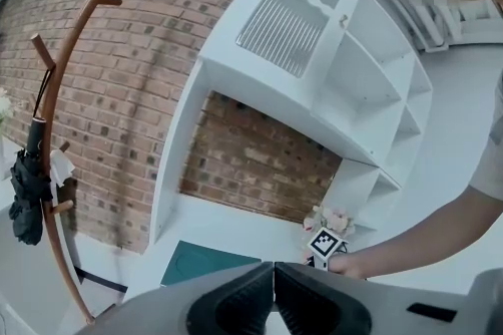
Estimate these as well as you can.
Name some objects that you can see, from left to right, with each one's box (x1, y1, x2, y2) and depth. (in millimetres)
- teal mat: [161, 241, 261, 286], 316 mm
- white flower bouquet: [304, 206, 355, 239], 533 mm

